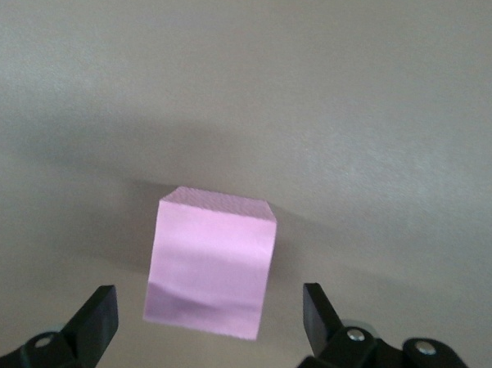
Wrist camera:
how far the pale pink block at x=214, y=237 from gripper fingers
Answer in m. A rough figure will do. 0.03
